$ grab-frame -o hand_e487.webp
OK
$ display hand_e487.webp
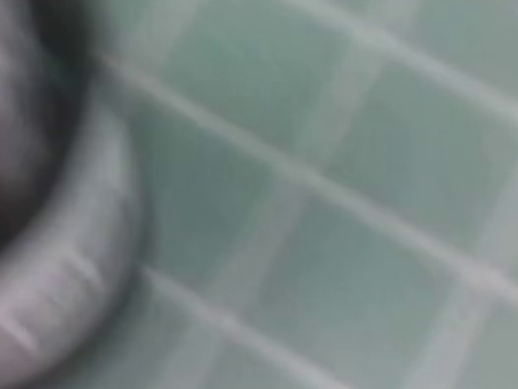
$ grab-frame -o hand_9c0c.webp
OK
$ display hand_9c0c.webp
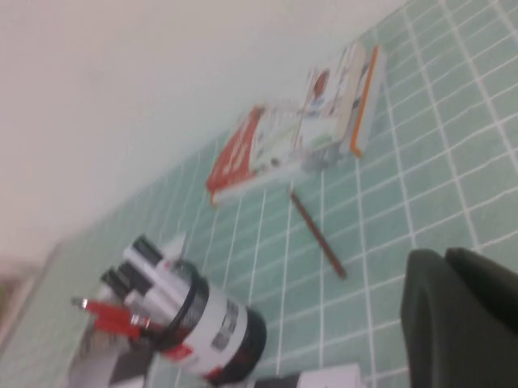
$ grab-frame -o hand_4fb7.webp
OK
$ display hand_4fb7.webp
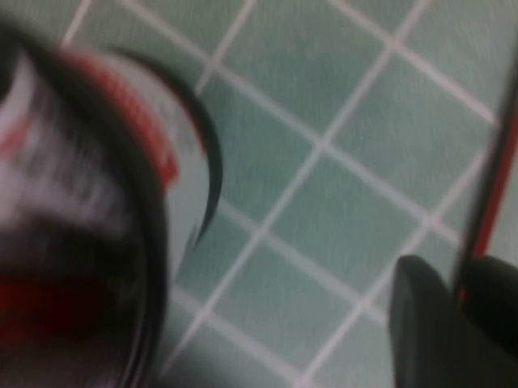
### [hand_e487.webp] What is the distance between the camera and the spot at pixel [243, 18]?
Maybe 325 mm.

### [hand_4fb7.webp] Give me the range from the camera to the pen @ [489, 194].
Roughly 190 mm from the viewpoint.

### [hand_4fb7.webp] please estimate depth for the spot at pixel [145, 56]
That's 191 mm.

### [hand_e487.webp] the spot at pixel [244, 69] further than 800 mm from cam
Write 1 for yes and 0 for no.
0

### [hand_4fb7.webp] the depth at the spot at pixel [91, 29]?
Roughly 191 mm.

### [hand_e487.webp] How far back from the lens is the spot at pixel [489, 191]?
Around 305 mm.

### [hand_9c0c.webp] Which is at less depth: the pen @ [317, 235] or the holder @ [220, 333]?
The holder.

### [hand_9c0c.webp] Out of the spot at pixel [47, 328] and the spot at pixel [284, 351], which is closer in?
That's the spot at pixel [284, 351].

